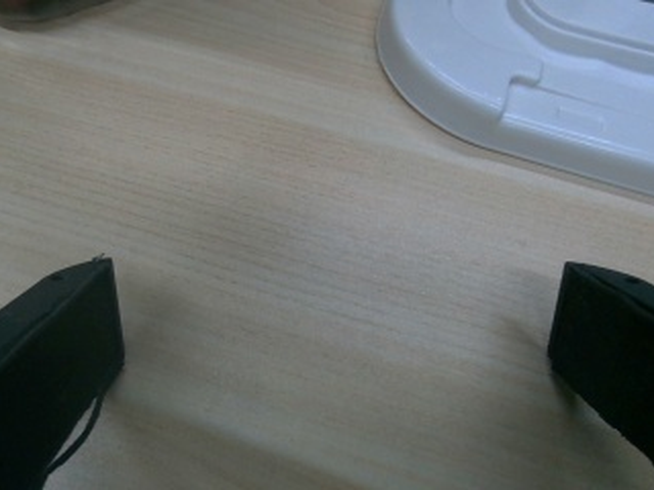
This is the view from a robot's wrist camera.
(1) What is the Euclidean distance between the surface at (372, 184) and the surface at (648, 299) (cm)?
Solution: Approximately 6.4 centimetres.
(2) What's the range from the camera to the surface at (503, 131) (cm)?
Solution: It's 11.9 centimetres away.
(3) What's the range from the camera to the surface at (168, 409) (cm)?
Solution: Maybe 8.9 centimetres.
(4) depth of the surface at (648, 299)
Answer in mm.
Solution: It's roughly 70 millimetres from the lens.
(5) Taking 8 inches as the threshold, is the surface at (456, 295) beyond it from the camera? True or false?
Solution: False
